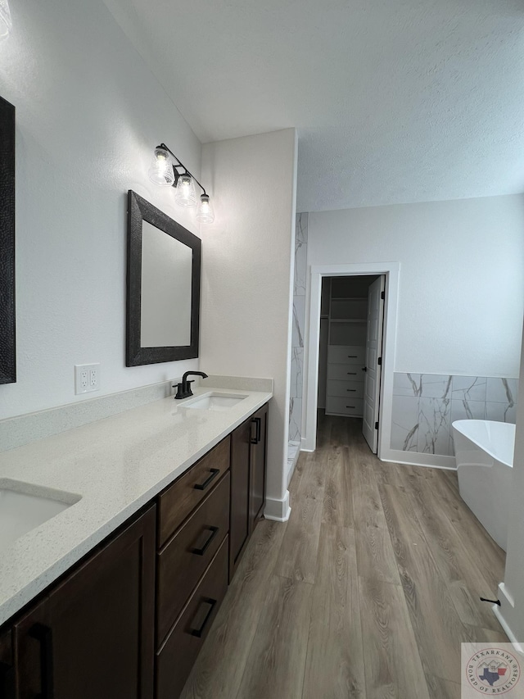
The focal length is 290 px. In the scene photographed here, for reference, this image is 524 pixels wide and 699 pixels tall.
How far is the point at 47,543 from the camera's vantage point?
50 centimetres

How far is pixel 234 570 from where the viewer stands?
1386 millimetres

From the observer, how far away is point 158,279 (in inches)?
62.7

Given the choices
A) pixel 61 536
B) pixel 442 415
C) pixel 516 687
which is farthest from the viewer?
pixel 442 415

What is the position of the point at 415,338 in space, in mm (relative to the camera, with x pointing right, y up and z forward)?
(1557, 108, 2918)

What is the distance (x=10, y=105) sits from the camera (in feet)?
2.81

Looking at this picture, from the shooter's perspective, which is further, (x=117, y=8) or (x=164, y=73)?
(x=164, y=73)

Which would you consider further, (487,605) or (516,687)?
(487,605)

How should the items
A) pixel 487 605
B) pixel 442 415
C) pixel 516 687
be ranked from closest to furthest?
pixel 516 687 < pixel 487 605 < pixel 442 415

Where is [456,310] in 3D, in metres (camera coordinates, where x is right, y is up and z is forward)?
(1.91, 0.39, 2.82)

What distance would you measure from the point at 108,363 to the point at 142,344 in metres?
0.22

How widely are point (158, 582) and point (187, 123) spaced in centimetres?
234

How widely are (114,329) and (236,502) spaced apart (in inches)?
38.7

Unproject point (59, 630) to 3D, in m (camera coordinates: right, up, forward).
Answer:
(-0.34, -0.47, 0.49)

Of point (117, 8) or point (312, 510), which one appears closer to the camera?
point (117, 8)

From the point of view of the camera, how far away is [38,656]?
17.8 inches

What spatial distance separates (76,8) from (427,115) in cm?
182

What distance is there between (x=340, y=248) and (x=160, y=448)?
2.81 m

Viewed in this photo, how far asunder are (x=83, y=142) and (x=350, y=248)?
254 cm

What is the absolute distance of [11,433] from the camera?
884 mm

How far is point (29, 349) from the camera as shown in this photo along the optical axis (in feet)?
3.14

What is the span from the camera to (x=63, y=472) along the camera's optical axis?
2.46ft

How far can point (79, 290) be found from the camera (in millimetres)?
1131
